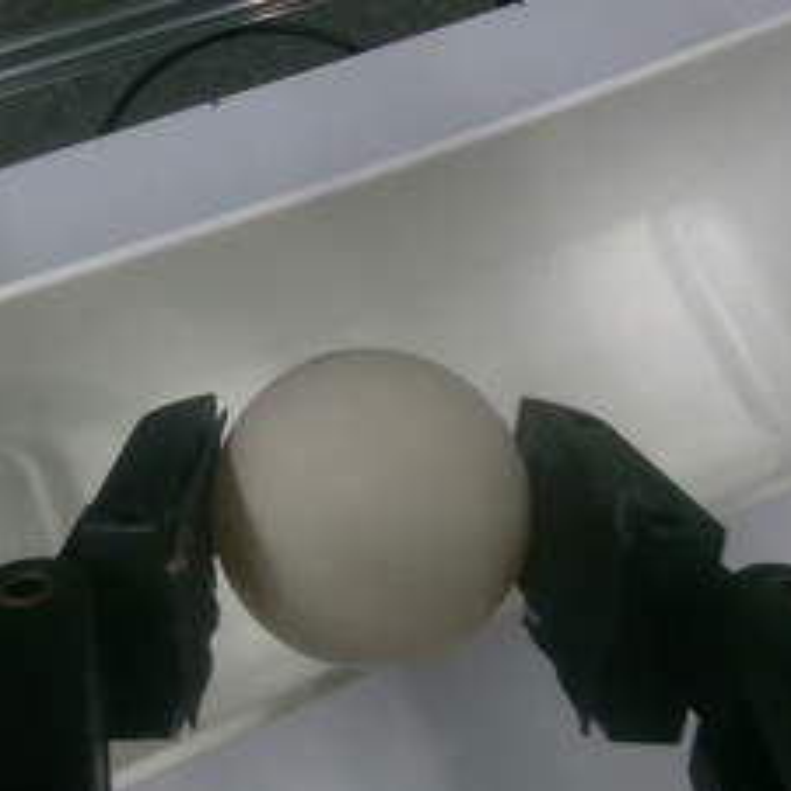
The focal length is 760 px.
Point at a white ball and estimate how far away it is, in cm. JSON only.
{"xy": [372, 505], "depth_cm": 8.7}
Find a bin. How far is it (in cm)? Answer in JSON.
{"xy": [600, 225], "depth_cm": 25.8}
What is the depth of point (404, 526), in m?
0.087
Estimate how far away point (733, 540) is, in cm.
23.8
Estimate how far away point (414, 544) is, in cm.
8.7
